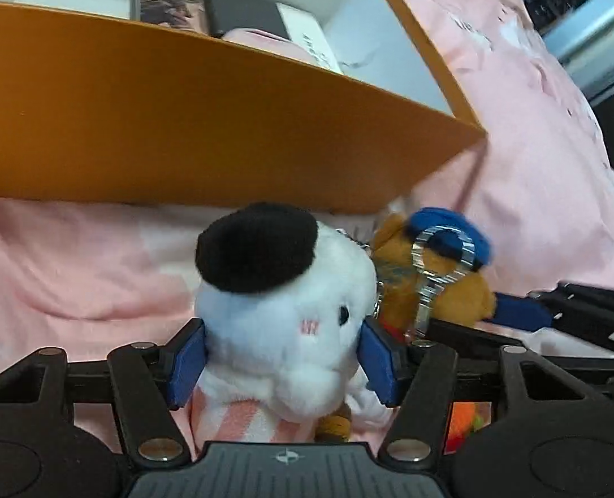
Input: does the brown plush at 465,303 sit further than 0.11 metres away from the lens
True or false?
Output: true
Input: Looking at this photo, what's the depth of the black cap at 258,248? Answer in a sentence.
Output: The camera is separated from the black cap at 258,248 by 0.120 metres.
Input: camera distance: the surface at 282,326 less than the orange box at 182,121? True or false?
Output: true
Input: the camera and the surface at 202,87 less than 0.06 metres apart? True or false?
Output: false
